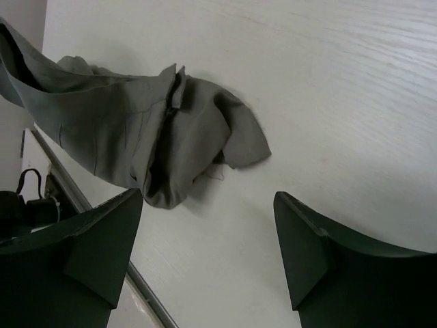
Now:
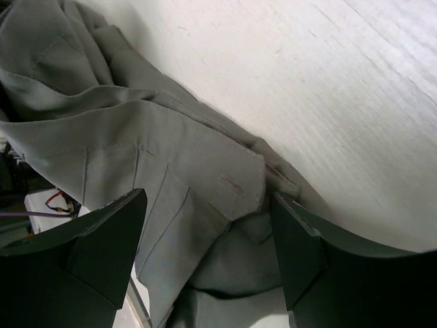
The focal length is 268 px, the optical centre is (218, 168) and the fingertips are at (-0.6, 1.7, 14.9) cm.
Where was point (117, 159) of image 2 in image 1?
[112, 125]
